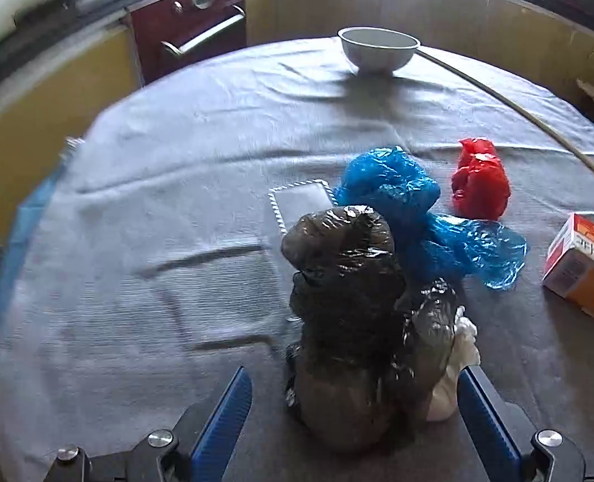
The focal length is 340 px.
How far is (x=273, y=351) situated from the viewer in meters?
0.197

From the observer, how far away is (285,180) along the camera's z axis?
11.76 inches

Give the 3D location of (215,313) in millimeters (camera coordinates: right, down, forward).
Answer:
(-54, 46, 217)

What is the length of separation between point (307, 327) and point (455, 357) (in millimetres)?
74

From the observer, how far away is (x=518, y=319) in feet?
0.648

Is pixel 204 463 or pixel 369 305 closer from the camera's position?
pixel 204 463

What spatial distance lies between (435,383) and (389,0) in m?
1.494

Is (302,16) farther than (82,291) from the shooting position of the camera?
Yes

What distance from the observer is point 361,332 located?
0.143 m

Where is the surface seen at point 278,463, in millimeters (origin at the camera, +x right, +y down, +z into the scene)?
(-14, 117, 154)

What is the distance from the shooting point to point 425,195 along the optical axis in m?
0.203

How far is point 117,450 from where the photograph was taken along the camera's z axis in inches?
6.23

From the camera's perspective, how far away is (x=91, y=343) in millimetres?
205

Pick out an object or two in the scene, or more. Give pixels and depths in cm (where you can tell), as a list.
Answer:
- long thin stick (548, 128): 37.4 cm
- white bowl (378, 50): 40.3 cm
- grey cloth (141, 244): 26.1 cm
- blue bag (397, 200): 20.0 cm
- red bag (481, 178): 22.8 cm
- white wad (459, 361)

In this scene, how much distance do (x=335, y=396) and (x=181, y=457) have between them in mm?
84

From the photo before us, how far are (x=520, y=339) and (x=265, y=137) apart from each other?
0.983ft

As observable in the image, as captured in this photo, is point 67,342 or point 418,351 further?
point 67,342

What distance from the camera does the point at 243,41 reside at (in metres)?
1.008
